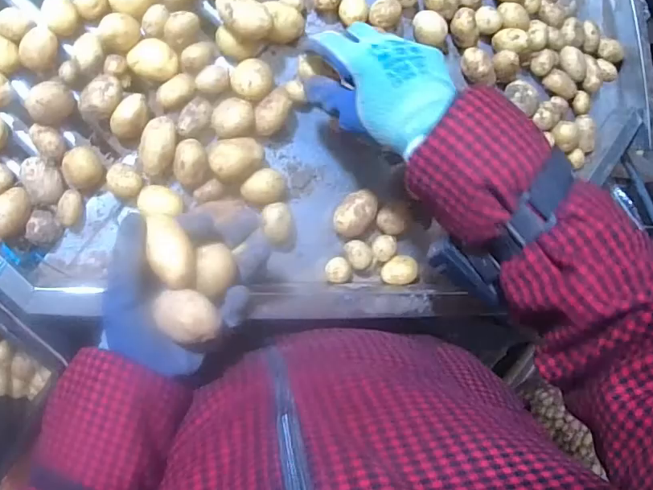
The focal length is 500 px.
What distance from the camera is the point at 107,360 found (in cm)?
33.0

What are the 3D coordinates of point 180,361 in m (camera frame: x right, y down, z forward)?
(-0.110, 0.088, 0.356)

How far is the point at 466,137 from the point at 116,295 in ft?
0.876

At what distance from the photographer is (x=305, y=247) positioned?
495 millimetres

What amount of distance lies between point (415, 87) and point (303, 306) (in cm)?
22.1

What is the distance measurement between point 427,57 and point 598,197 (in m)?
0.164

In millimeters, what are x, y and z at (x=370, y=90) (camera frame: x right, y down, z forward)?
(33, -113, 350)

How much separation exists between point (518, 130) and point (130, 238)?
0.911 feet

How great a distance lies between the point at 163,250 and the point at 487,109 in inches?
9.66

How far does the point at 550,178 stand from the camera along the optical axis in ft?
1.008

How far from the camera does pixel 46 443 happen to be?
1.022ft

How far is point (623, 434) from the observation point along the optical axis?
22.7 centimetres

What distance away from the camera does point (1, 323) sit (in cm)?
48.3

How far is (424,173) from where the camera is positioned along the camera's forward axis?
0.328 meters

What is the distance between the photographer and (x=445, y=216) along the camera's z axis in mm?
332

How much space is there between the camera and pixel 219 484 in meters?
0.230

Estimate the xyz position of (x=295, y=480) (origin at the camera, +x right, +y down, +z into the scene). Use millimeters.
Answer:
(-13, 105, 203)
